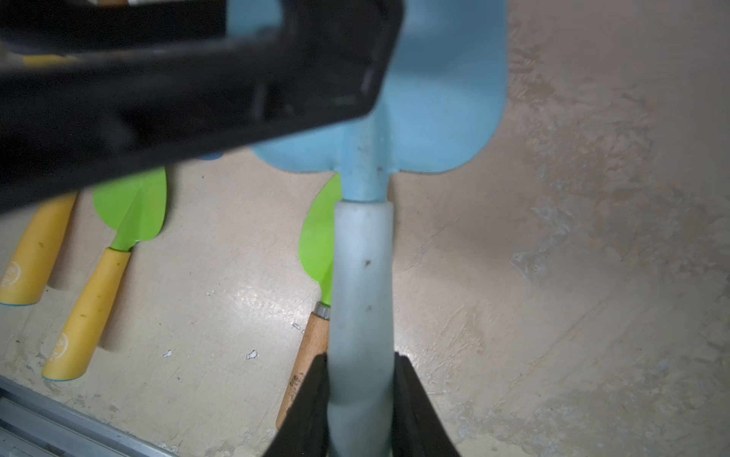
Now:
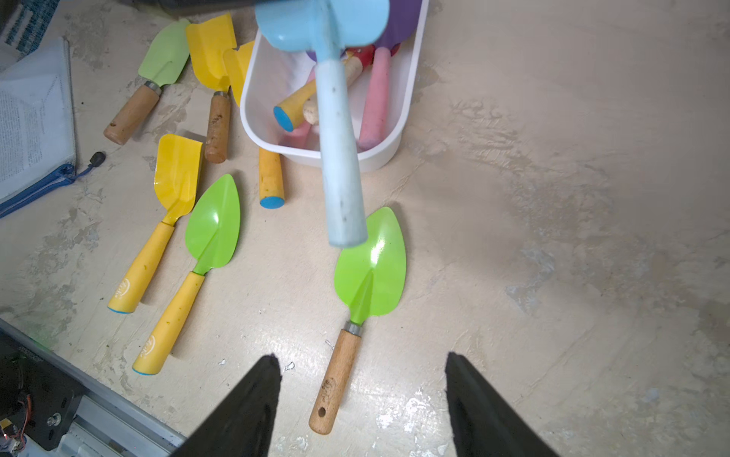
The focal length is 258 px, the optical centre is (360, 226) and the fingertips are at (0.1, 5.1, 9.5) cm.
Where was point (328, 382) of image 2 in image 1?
[297, 378]
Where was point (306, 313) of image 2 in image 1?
[267, 293]
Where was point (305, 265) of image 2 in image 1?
[262, 234]
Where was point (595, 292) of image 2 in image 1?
[615, 256]
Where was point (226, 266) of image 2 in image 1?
[156, 238]
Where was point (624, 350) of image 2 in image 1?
[639, 320]
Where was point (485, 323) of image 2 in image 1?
[484, 297]
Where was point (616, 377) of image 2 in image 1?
[626, 350]
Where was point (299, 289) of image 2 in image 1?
[255, 264]
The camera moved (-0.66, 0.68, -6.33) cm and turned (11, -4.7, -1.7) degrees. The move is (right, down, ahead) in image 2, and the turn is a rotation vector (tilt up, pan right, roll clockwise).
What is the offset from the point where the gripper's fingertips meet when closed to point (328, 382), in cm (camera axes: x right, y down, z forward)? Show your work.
In image 1: (297, 378)
Lens distortion: small
Corrected for the turn = (297, 378) rotated by (-11, 4.7, 1.7) degrees = (306, 448)
Disparity in y = 448 − 382 = 66 px
Pixels from centre = 448 − 226 = 222 px
Depth = (focal length × move down − pixels from centre × move ahead) ÷ disparity = (258 × 0.68 − 222 × (-6.33)) ÷ 66 = (175.44 − (-1405.26)) ÷ 66 = 1580.7 ÷ 66 = 23.9 cm
Right of the camera ≈ -2.9 cm
Down from the camera ≈ 13.5 cm
From the fingertips = (right, down, depth) − fingertips = (-2.9, 13.5, 23.9) − (0.1, 5.1, 9.5) = (-3.0, 8.4, 14.4) cm
Would the fingertips close on that exact spot? no
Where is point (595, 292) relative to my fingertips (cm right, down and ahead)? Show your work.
In image 1: (615, 256)
Lens distortion: small
Corrected for the turn = (615, 256) rotated by (-11, 4.7, 1.7) degrees = (673, 323)
Disparity in x = 673 − 595 = 78 px
Pixels from centre = 673 − 360 = 313 px
Depth = (focal length × move right − pixels from centre × move ahead) ÷ disparity = (258 × (-0.66) − 313 × (-6.33)) ÷ 78 = (-170.28 − (-1981.29)) ÷ 78 = 1811.01 ÷ 78 = 23.2 cm
Right of the camera ≈ 21.3 cm
Down from the camera ≈ 5.6 cm
From the fingertips = (right, down, depth) − fingertips = (21.3, 5.6, 23.2) − (0.1, 5.1, 9.5) = (21.2, 0.5, 13.7) cm
Would the fingertips close on that exact spot? no
